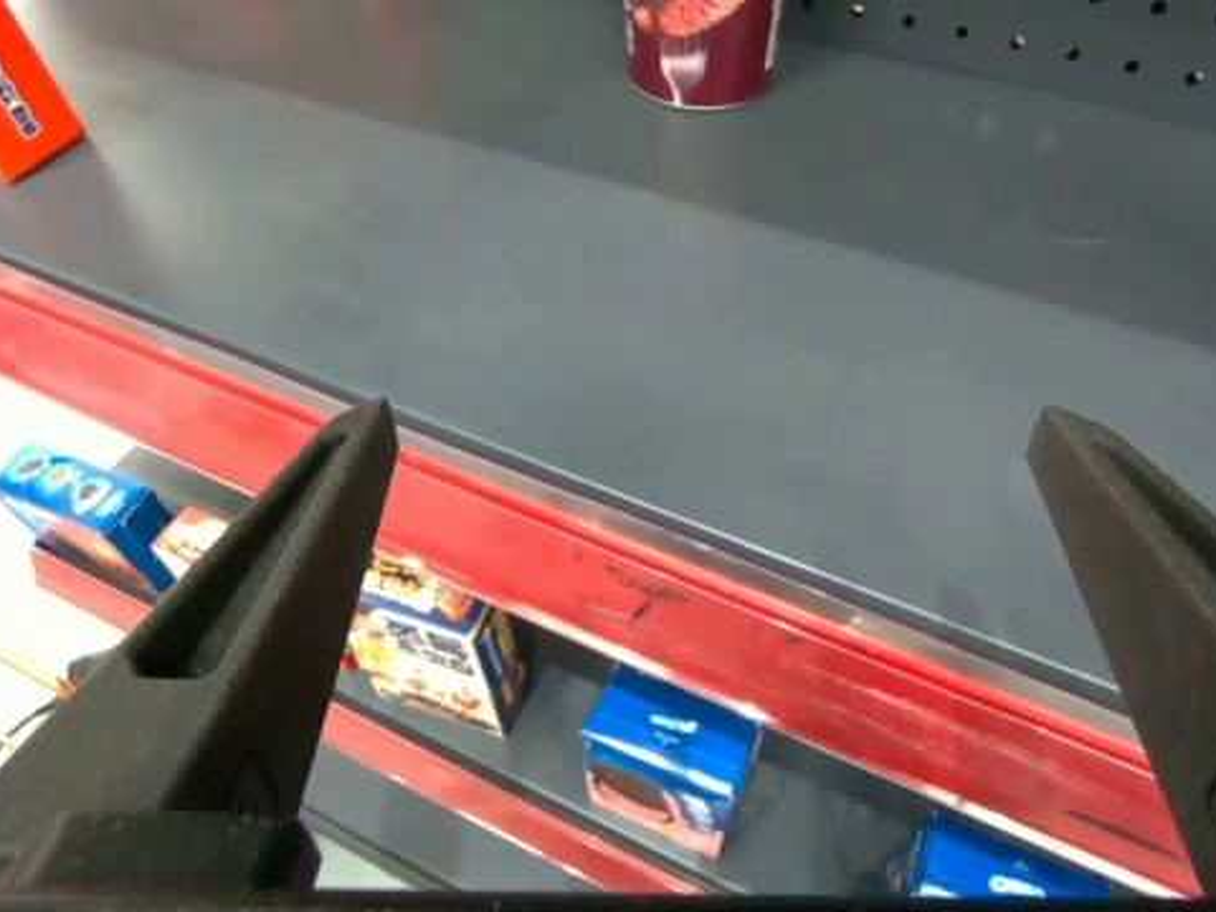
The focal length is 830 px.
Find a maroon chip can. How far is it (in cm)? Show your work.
Position in the image: (700, 41)
Edges: (629, 54), (773, 54)
Apparent size = 773 - 629 = 144 px
Actual size: about 6.7 cm
Distance from the camera = focal length * actual size / apparent size = 830 * 6.7 / 144 = 38.6 cm
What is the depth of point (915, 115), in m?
0.392
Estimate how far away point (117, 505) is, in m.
0.631
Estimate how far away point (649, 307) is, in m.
0.310
